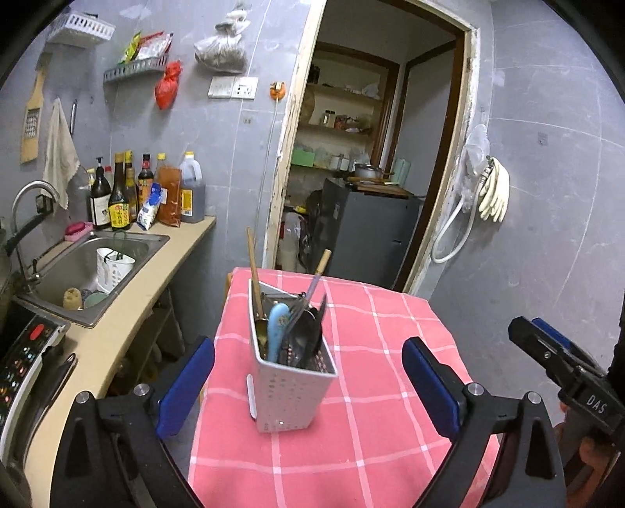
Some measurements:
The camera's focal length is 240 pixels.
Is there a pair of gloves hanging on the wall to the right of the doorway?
Yes, a pair of pale gloves hangs there.

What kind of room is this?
It is a kitchen with grey tiled walls.

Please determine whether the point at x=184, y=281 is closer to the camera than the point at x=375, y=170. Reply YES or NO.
YES

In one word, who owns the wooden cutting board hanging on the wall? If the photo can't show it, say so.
Unknown

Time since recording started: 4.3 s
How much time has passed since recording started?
4.3 seconds

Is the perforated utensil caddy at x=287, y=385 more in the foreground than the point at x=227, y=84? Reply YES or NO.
YES

